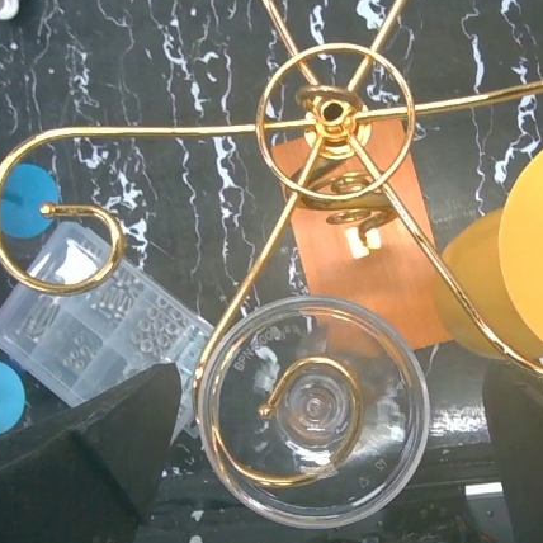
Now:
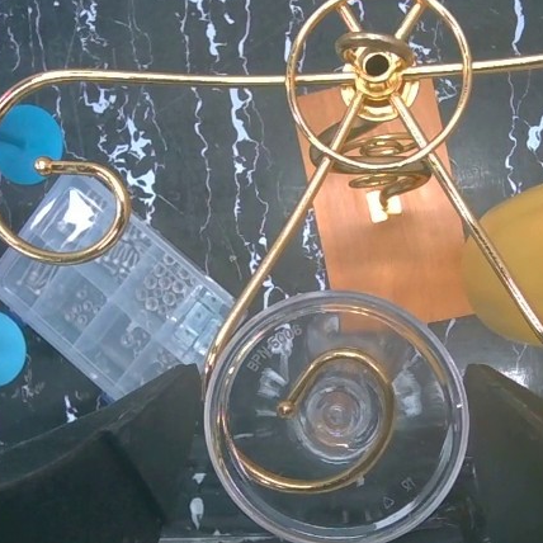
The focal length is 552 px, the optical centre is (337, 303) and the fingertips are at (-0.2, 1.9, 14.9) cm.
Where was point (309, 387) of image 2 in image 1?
[289, 386]
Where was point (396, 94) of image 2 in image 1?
[352, 135]
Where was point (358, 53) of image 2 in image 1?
[315, 103]
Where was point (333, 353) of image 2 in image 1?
[311, 357]
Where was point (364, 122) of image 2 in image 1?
[328, 161]
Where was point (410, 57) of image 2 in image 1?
[360, 104]
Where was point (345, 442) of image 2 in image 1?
[325, 433]
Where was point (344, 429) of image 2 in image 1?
[322, 420]
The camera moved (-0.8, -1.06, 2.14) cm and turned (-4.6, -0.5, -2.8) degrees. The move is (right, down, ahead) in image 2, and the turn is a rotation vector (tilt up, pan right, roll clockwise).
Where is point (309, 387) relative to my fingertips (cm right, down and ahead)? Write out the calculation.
Same point in image 1: (289, 386)
Lens distortion: small
Corrected for the turn = (289, 386) rotated by (4.6, 0.5, 2.8) degrees = (291, 339)
Disparity in y = 339 − 387 = -48 px
Pixels from centre = 339 − 303 = 36 px
Depth = (focal length × move down − pixels from centre × move ahead) ÷ disparity = (552 × (-1.06) − 36 × 2.14) ÷ (-48) = (-585.12 − 77.04) ÷ (-48) = -662.16 ÷ (-48) = 13.8 cm
Right of the camera = (x − centre x) × depth ÷ focal length = (309 − 337) × 13.8 ÷ 552 = -0.7 cm
Down from the camera = (y − centre y) × depth ÷ focal length = (387 − 303) × 13.8 ÷ 552 = 2.1 cm
From the fingertips = (right, down, depth) − fingertips = (-0.7, 2.1, 13.8) − (-0.2, 1.9, 14.9) = (-0.5, 0.2, -1.1) cm
Would closing now pinch that exact spot? yes
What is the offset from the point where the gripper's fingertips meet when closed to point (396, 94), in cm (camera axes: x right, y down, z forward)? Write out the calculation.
Same point in image 1: (352, 135)
Lens distortion: small
Corrected for the turn = (352, 135) rotated by (4.6, 0.5, 2.8) degrees = (367, 86)
Disparity in x = 367 − 396 = -29 px
Pixels from centre = 367 − 337 = 30 px
Depth = (focal length × move right − pixels from centre × move ahead) ÷ disparity = (552 × (-0.8) − 30 × 2.14) ÷ (-29) = (-441.6 − 64.2) ÷ (-29) = -505.8 ÷ (-29) = 17.4 cm
Right of the camera = (x − centre x) × depth ÷ focal length = (396 − 337) × 17.4 ÷ 552 = 1.9 cm
Down from the camera = (y − centre y) × depth ÷ focal length = (94 − 303) × 17.4 ÷ 552 = -6.6 cm
From the fingertips = (right, down, depth) − fingertips = (1.9, -6.6, 17.4) − (-0.2, 1.9, 14.9) = (2.1, -8.5, 2.5) cm
Would closing now pinch that exact spot? no
